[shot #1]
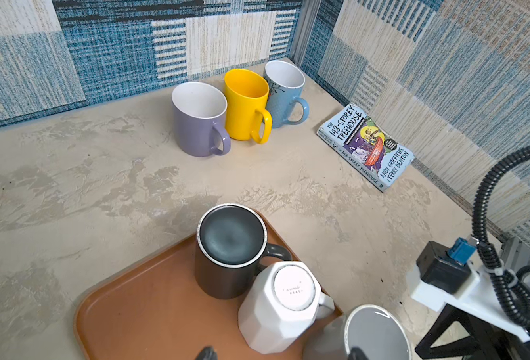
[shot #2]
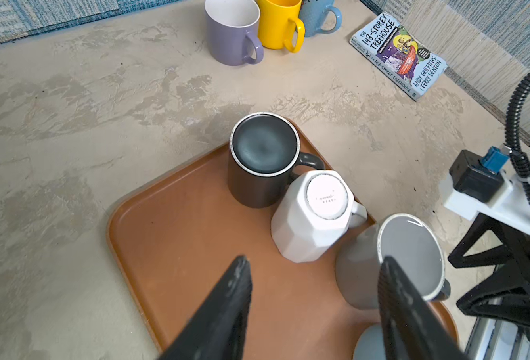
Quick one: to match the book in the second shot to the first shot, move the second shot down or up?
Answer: down
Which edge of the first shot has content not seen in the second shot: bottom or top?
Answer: top
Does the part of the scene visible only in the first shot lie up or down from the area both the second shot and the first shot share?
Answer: up
